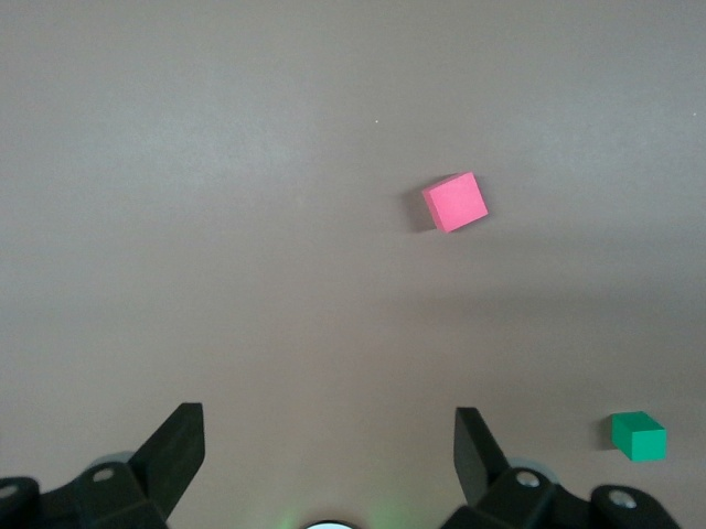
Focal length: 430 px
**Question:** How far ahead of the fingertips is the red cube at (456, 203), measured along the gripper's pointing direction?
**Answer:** 39.3 centimetres in the pointing direction.

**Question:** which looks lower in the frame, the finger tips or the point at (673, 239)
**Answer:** The finger tips are lower in the frame.

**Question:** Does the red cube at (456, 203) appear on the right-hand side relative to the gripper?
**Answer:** yes

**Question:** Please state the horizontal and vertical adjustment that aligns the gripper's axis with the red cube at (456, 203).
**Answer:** Shift 13.7 centimetres to the right and 11.2 centimetres up.

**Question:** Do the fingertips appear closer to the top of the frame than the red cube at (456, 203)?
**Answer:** No.

